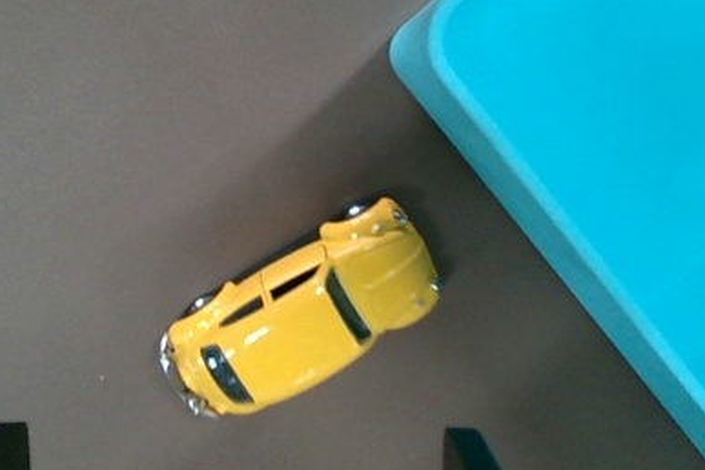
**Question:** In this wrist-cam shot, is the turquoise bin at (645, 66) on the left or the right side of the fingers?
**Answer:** Compared with the jaws, the turquoise bin at (645, 66) is off to the right.

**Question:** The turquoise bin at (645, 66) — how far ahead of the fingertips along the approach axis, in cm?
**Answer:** Only counting the approach direction, the turquoise bin at (645, 66) is forward of the fingertip plane by 12.0 cm.

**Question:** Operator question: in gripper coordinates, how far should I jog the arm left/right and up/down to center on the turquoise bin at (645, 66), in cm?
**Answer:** The sideways and vertical offset from the gripper's axis to the turquoise bin at (645, 66) is 15.2 cm right and 9.3 cm up.

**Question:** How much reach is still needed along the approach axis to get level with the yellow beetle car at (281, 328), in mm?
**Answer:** Along where the gripper points, the separation between its tips and the yellow beetle car at (281, 328) is 83 mm.

